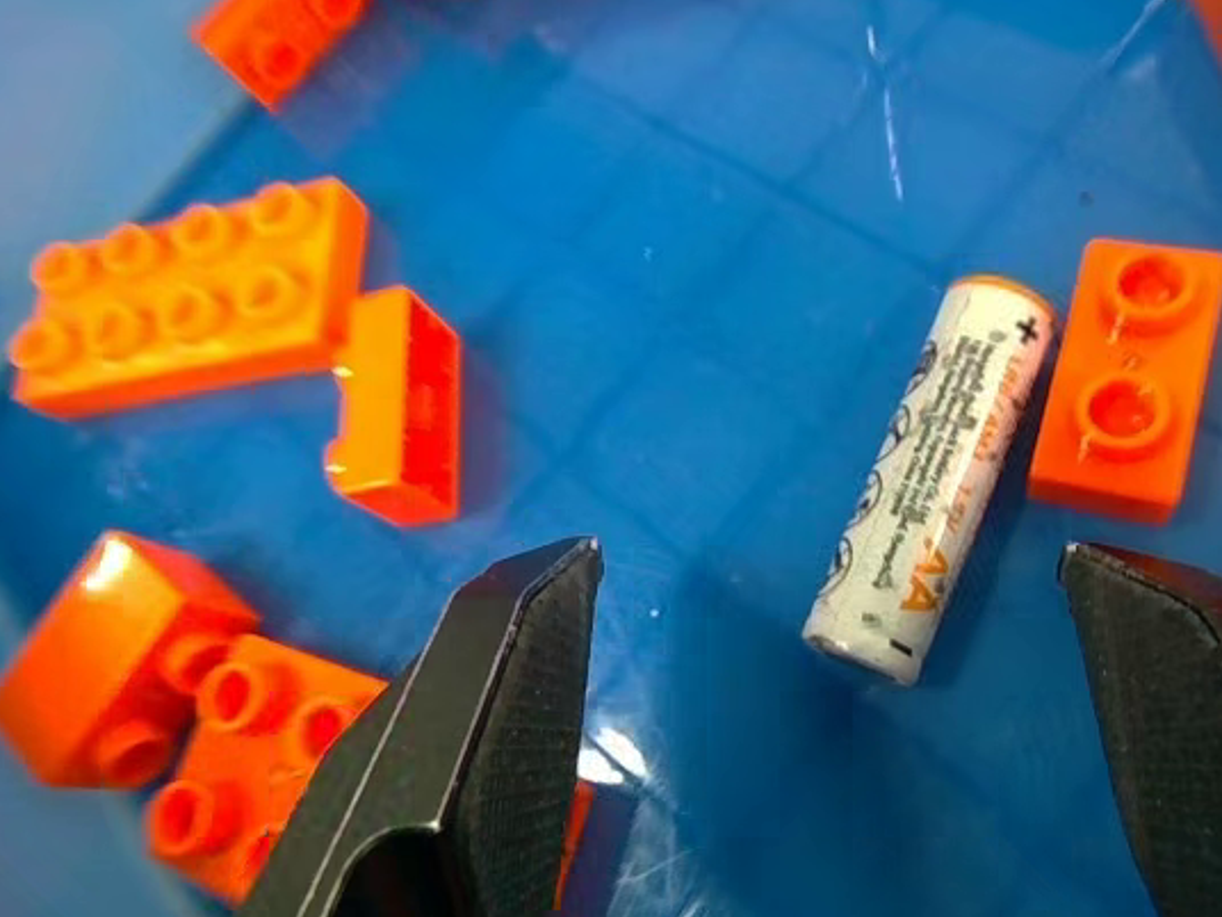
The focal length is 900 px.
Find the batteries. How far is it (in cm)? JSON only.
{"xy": [938, 477], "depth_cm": 10.8}
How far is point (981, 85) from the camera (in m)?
0.14
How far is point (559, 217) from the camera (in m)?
0.16
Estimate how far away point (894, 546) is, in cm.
10.7
